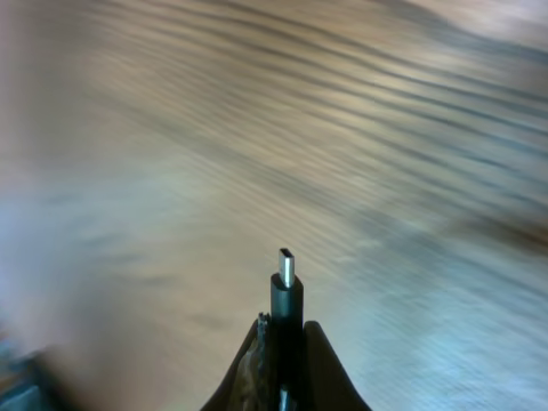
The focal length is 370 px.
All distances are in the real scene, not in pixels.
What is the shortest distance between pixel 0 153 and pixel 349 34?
0.467 m

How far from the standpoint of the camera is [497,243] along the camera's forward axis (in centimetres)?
11.0

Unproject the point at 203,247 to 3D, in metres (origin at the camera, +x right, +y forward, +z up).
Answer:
(-0.039, 0.212, -0.023)

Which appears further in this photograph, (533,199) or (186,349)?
(186,349)

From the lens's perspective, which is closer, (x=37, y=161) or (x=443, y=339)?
(x=443, y=339)

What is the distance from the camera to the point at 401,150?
0.409 ft

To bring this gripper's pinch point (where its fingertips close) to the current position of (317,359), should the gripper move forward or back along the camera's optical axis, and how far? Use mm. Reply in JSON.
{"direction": "back", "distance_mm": 25}

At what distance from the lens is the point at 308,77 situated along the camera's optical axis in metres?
0.145

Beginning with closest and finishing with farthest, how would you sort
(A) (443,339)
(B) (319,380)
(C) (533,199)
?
(B) (319,380) → (C) (533,199) → (A) (443,339)

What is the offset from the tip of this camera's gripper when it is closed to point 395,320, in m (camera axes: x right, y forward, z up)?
(0.040, 0.044, -0.009)

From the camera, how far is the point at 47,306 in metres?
0.441

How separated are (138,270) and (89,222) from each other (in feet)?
0.247

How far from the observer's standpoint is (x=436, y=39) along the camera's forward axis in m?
0.111

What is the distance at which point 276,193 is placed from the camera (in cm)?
16.7

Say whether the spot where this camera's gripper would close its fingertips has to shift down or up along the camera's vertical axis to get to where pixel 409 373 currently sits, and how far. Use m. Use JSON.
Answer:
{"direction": "down", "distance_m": 0.031}

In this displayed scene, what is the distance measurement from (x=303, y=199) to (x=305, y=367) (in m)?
0.095

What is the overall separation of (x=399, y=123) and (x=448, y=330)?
0.243 ft

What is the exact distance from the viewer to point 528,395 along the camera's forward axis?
11.2 cm

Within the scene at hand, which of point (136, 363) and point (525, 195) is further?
point (136, 363)

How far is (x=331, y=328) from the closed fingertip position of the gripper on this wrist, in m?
0.072

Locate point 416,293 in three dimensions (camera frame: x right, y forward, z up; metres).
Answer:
(0.052, 0.131, -0.032)

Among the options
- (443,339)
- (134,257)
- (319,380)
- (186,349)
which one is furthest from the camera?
(134,257)

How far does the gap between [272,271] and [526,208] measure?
11.1cm

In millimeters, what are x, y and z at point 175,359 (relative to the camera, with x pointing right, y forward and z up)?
(-68, 260, -106)

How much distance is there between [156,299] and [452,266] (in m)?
0.204

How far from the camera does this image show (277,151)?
0.532 feet

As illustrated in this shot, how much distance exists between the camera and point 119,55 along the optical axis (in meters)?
0.235
